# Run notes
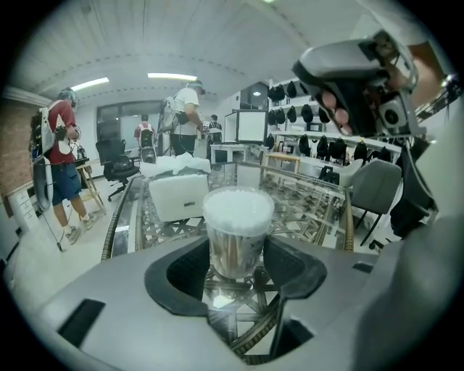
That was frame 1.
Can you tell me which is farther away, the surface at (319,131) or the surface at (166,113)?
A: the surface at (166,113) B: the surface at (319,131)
B
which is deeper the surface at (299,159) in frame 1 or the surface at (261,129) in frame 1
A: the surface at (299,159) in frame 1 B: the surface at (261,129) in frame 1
B
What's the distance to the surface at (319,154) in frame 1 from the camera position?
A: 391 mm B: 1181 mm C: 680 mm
B
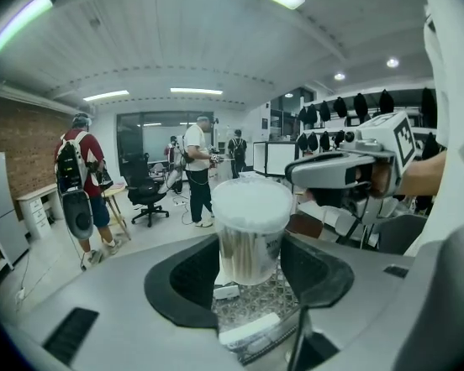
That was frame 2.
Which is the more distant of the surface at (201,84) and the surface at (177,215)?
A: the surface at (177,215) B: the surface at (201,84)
B
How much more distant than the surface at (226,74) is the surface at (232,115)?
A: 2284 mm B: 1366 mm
A
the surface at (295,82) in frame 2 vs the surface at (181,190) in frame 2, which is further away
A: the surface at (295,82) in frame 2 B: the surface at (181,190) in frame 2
B
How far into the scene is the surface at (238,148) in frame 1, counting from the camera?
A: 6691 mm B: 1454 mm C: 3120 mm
B
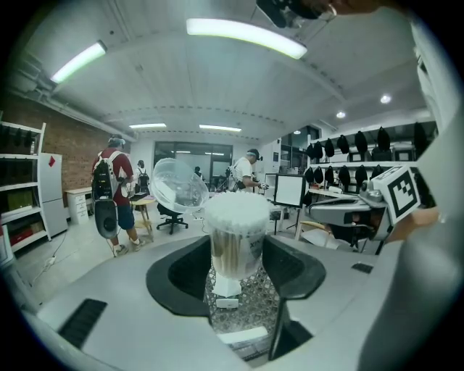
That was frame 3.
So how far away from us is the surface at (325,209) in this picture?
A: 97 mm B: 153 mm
B
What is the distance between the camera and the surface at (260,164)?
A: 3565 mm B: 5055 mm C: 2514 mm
B
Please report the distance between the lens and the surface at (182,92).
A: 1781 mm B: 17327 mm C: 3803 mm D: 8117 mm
A
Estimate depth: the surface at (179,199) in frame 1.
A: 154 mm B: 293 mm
A
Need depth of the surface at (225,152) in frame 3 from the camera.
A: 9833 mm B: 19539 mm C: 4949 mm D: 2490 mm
C
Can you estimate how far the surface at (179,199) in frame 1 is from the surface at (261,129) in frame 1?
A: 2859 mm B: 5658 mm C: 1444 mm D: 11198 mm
C
